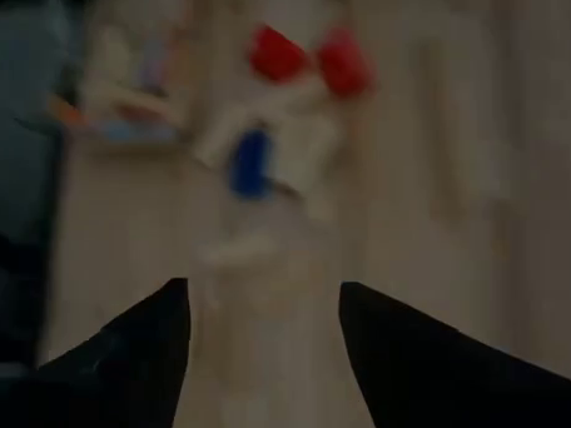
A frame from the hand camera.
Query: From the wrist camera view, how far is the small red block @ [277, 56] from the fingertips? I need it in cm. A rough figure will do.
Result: Distance is 38 centimeters.
